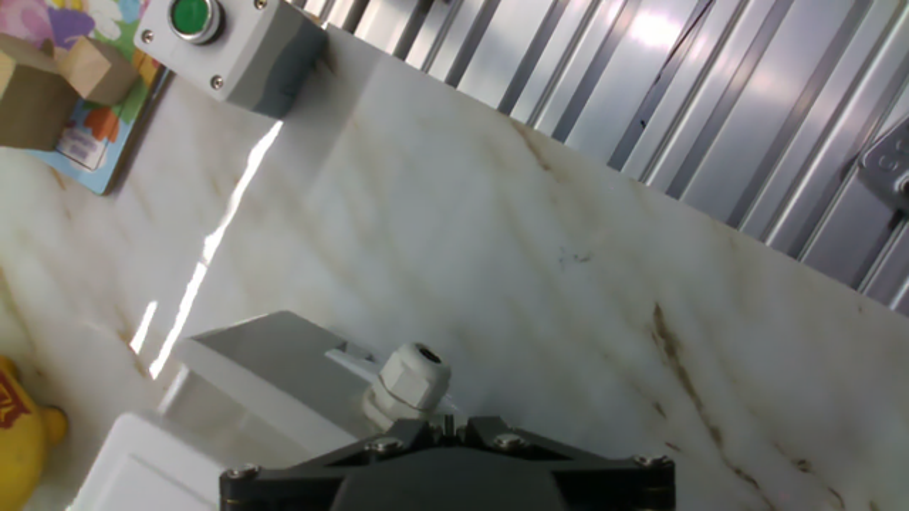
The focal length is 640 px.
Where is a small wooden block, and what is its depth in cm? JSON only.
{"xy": [100, 71], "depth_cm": 41.8}
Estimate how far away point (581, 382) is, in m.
0.41
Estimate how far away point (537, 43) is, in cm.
41.0
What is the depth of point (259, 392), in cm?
24.0
